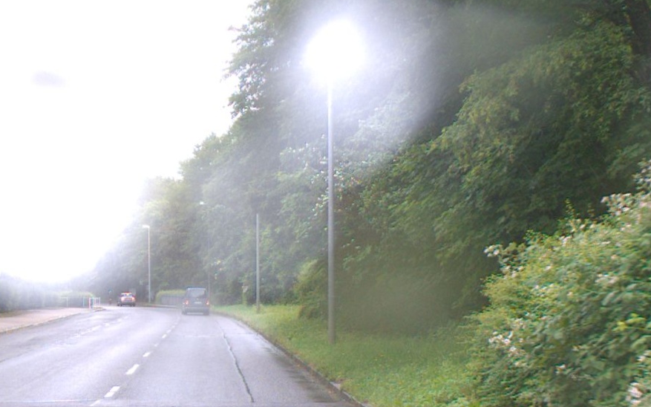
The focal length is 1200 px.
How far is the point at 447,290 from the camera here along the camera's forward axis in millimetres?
27103

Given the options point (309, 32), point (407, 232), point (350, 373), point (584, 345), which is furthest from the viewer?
point (407, 232)

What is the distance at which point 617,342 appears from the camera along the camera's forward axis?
889cm

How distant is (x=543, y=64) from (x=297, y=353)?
1223cm

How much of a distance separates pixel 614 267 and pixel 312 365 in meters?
14.4

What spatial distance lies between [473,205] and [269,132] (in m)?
15.8

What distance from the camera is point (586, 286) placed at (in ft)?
33.8

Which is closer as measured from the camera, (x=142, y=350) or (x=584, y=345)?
(x=584, y=345)

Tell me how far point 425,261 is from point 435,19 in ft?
22.8

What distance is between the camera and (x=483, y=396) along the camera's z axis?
13.8 metres

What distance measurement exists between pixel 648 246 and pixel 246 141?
95.2 feet

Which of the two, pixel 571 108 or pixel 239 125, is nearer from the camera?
pixel 571 108

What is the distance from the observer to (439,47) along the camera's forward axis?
83.6ft

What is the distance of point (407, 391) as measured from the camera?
577 inches

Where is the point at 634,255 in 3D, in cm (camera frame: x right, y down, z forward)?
(232, 38, 919)

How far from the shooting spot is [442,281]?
87.4ft

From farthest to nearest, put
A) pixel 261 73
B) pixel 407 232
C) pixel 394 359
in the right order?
pixel 261 73 → pixel 407 232 → pixel 394 359

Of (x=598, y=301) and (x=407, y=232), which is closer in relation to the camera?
(x=598, y=301)

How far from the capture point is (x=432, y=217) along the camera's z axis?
2390 cm

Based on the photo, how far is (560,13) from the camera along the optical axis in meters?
20.5

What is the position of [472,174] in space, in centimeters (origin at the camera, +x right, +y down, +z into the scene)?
(245, -46, 2041)

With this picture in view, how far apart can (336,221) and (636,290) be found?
20.7 metres

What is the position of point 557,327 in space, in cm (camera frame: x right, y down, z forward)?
(177, 91, 929)
